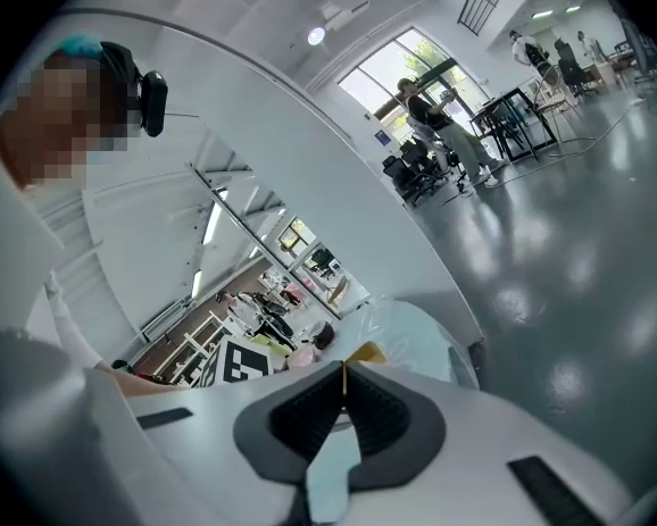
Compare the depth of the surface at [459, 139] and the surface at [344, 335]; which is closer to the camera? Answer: surface at [344, 335]
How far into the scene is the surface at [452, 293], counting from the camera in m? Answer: 0.46
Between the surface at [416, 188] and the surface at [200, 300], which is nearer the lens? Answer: surface at [416, 188]
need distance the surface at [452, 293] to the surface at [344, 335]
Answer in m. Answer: 0.38
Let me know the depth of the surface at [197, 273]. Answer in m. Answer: 3.32
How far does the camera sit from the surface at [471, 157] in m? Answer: 1.59
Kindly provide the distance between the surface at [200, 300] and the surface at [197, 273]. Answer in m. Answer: 1.35
